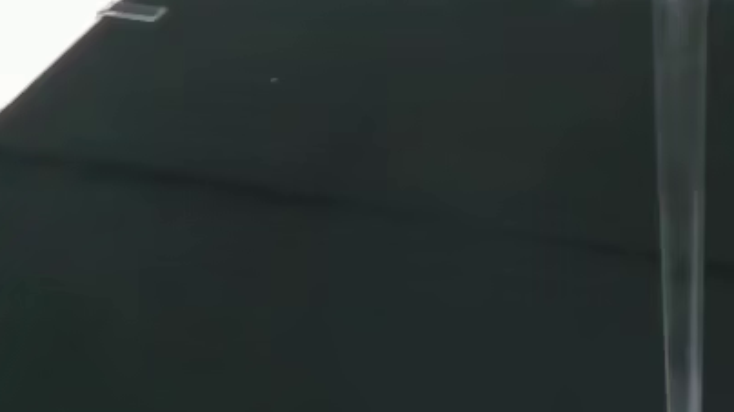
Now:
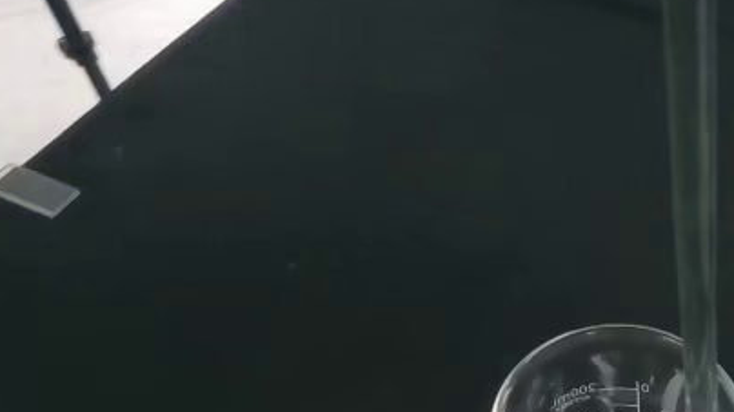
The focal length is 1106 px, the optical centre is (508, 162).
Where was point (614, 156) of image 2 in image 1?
[259, 326]
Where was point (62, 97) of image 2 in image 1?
out of view
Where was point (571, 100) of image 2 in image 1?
[217, 282]
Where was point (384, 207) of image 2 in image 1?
[51, 405]
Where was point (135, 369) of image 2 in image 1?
out of view
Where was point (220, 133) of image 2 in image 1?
out of view
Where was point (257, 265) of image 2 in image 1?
out of view
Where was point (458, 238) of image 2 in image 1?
out of view
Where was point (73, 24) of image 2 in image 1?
out of view
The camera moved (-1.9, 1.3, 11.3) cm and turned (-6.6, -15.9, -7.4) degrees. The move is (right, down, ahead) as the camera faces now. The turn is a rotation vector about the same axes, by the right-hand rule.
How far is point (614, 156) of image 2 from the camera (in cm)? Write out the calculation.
In image 1: (259, 326)
Lens distortion: small
Without the rotation = (259, 326) rotated by (6.6, 15.9, 7.4) degrees = (560, 182)
Parallax in x = 560 − 614 = -54 px
Pixels from centre = 560 − 508 = 52 px
Depth = (focal length × move right − pixels from centre × move ahead) ÷ parallax = (1106 × (-1.9) − 52 × 11.3) ÷ (-54) = (-2101.4 − 587.6) ÷ (-54) = -2689 ÷ (-54) = 49.8 cm
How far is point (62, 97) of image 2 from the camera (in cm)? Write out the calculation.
In image 1: out of view, so can't triangulate
Estimated depth ≈ 165.9 cm
